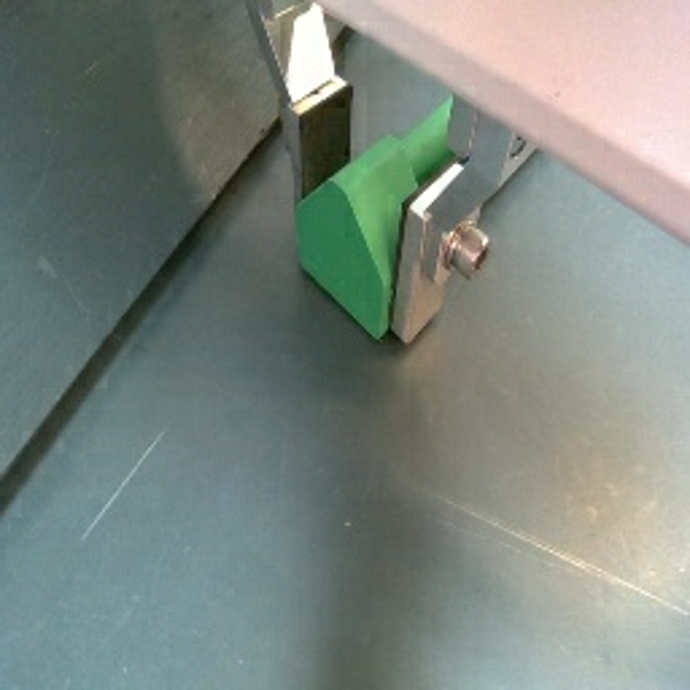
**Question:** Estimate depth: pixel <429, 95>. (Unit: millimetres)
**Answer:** 219 millimetres

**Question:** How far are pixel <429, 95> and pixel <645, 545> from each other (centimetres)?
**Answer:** 17.9 centimetres

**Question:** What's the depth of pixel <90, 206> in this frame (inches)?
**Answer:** 5.4 inches

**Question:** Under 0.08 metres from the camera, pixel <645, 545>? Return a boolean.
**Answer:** false

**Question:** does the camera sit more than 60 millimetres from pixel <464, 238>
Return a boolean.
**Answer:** true

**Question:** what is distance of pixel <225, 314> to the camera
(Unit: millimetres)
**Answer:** 150 millimetres

